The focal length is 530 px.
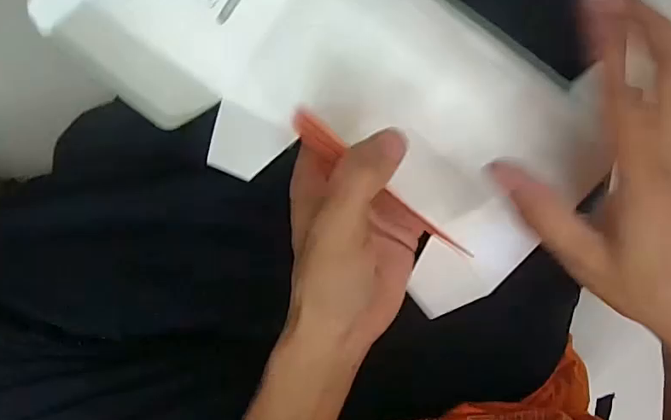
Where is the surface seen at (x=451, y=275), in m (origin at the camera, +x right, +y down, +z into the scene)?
(0.064, 0.037, 0.285)

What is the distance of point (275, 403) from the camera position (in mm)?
265

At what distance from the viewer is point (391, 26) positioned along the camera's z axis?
0.249 meters

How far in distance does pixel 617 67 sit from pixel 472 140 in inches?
3.59

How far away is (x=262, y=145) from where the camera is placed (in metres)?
0.272

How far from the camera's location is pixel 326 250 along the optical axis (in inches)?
9.05

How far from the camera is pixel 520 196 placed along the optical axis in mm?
215

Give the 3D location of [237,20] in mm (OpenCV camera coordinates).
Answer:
(-53, -99, 261)

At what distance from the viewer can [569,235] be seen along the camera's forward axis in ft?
0.683

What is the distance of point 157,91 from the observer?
0.266m

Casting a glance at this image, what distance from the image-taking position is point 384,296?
273mm

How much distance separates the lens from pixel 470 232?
277 mm

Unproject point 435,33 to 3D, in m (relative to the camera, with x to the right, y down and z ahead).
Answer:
(0.049, -0.088, 0.248)
